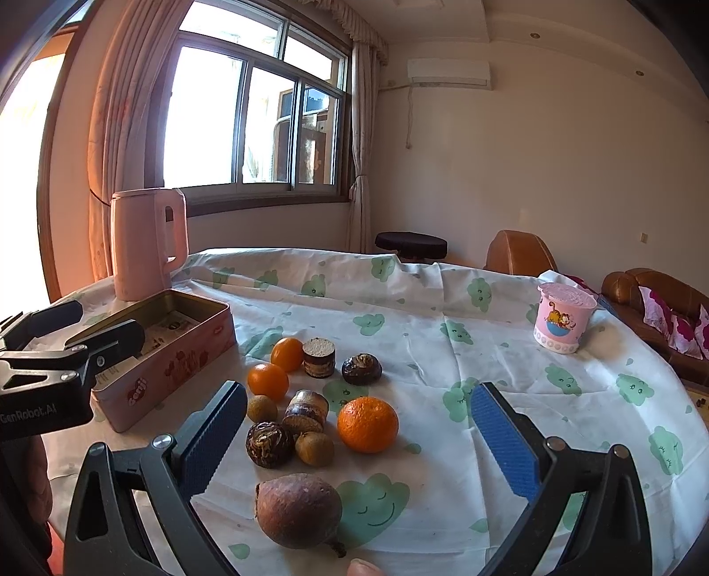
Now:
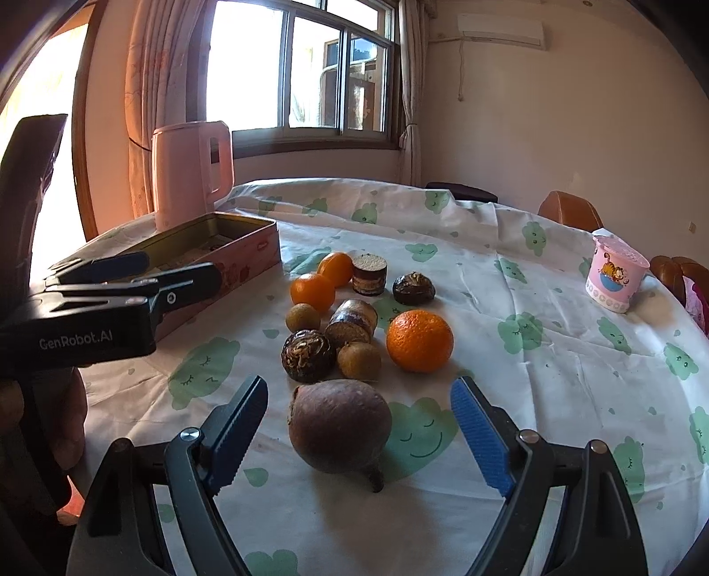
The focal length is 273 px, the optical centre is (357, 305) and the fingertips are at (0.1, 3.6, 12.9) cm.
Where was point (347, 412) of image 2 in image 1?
[297, 508]
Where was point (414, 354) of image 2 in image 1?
[363, 440]
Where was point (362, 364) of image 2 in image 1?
[317, 454]
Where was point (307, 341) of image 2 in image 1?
[267, 434]
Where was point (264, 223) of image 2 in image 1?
[219, 306]
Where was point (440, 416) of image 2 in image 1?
[391, 489]
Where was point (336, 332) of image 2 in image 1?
[293, 423]
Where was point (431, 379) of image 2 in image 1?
[381, 457]
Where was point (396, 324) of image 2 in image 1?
[344, 413]
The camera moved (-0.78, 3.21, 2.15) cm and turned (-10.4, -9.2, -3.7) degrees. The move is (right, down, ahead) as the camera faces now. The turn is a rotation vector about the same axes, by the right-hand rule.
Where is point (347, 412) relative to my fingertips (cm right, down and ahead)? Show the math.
In image 1: (297, 508)
Lens distortion: too large to triangulate
Depth ≈ 9.7 cm
Right of the camera ≈ -0.4 cm
Down from the camera ≈ 4.0 cm
From the fingertips = (right, down, depth) - fingertips = (-0.4, 4.0, 9.7) - (0.1, 3.6, 12.9) = (-0.5, 0.4, -3.2) cm
Between the fingers? maybe
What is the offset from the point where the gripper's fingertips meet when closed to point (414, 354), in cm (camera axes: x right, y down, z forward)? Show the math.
In image 1: (363, 440)
Lens distortion: too large to triangulate
Depth ≈ 16.3 cm
Right of the camera = (x - centre x) * depth / focal length = (414 - 357) * 16.3 / 273 = 3.4 cm
Down from the camera = (y - centre y) * depth / focal length = (354 - 305) * 16.3 / 273 = 2.9 cm
From the fingertips = (right, down, depth) - fingertips = (3.4, 2.9, 16.3) - (0.1, 3.6, 12.9) = (3.3, -0.7, 3.4) cm
Between the fingers? no
